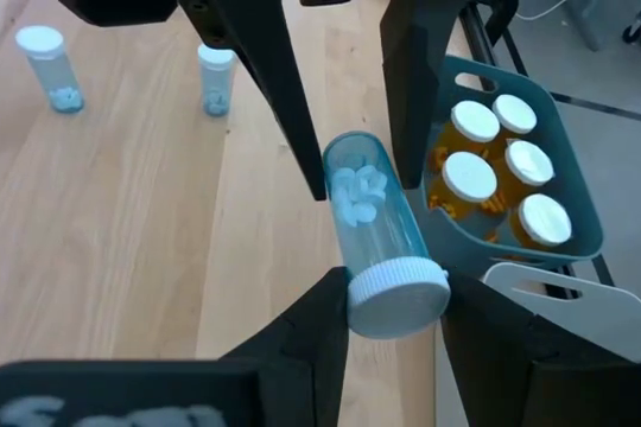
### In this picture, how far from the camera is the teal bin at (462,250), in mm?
approx. 279 mm

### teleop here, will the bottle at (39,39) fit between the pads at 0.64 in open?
no

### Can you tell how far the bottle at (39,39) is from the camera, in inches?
approx. 10.3 in

